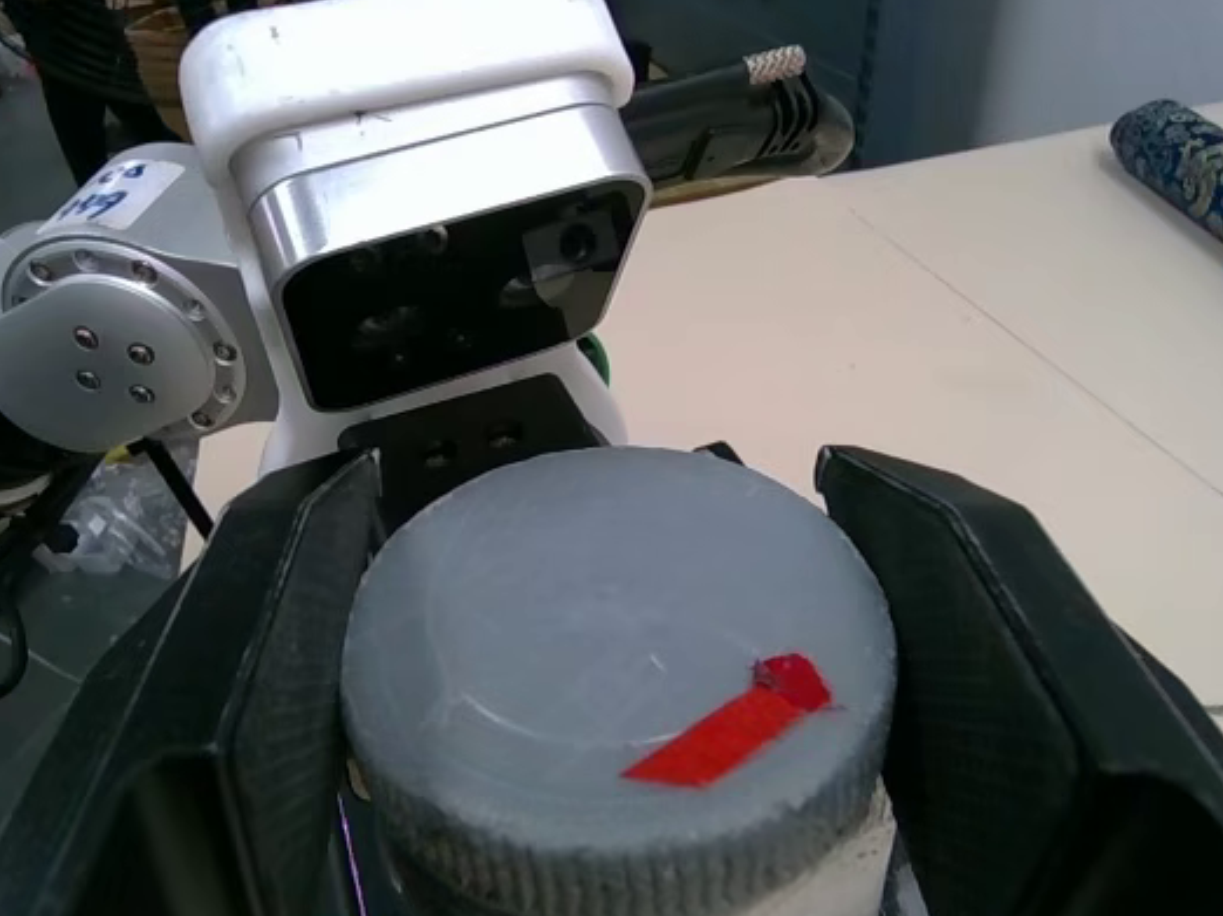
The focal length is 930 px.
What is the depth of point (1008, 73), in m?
0.929
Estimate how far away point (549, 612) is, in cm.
7.6
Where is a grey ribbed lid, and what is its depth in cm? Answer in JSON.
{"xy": [617, 659], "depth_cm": 7.3}
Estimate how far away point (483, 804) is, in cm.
6.4
